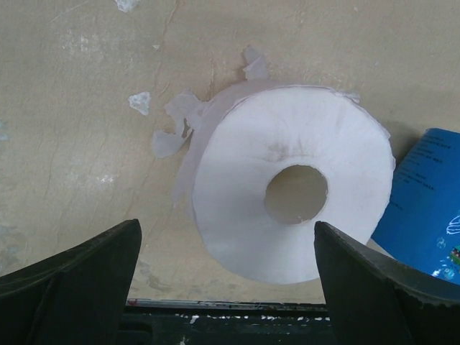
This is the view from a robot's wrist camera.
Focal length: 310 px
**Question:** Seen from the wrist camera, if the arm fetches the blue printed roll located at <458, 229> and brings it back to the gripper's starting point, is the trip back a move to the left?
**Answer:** yes

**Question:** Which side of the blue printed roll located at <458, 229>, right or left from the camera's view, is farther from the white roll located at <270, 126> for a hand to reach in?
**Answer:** right

